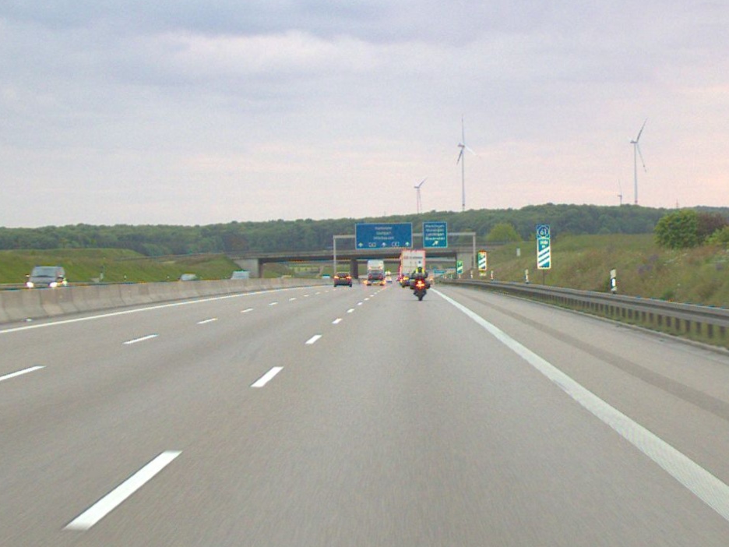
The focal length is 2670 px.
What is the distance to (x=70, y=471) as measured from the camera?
63.8 ft

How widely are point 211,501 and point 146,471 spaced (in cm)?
264

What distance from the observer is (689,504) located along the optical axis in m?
16.7

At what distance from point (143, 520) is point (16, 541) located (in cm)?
137

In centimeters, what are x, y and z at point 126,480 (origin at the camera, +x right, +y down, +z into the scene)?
(-164, 142, 1845)

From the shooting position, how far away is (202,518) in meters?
15.7

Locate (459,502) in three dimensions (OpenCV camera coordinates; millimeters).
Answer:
(607, 1440, 16896)

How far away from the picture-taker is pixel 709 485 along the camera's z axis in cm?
1828

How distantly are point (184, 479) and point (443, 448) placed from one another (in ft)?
11.9

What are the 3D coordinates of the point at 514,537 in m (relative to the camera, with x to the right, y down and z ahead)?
(0.83, 1.46, 14.80)

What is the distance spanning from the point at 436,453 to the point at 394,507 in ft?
15.3

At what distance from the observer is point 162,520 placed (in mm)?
15734

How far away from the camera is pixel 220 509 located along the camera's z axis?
16.4 meters

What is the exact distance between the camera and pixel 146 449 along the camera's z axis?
21.3m

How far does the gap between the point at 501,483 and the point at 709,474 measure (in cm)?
169

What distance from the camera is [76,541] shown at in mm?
14514

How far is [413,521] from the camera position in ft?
51.5
